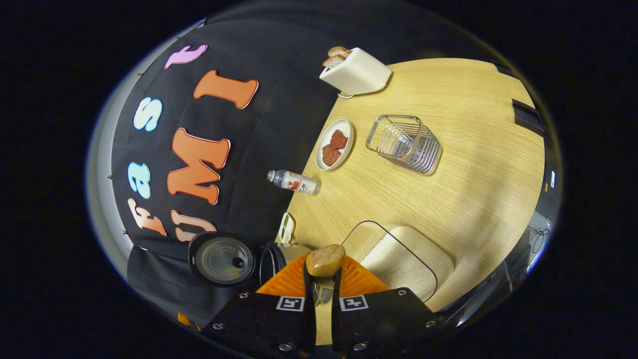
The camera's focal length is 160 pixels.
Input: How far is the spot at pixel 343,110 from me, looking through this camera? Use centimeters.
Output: Its depth is about 57.8 centimeters.
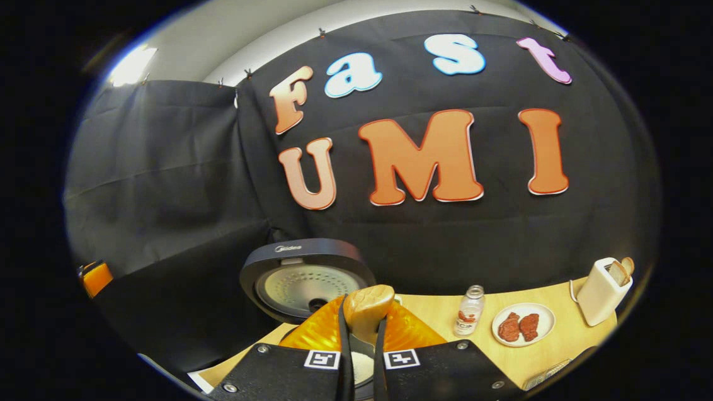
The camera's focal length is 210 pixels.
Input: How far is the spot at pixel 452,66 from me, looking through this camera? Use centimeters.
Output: Its depth is about 46.0 centimeters.
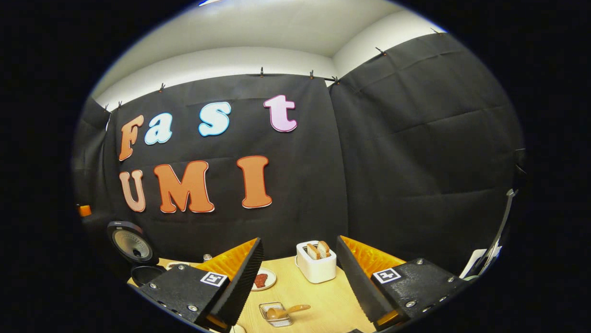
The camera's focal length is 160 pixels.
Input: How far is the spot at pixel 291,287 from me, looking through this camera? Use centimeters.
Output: Its depth is about 45.5 centimeters.
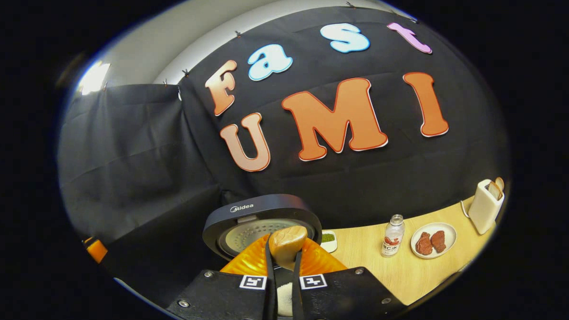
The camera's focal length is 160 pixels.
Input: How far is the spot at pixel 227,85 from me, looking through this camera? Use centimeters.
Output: Its depth is about 70.3 centimeters.
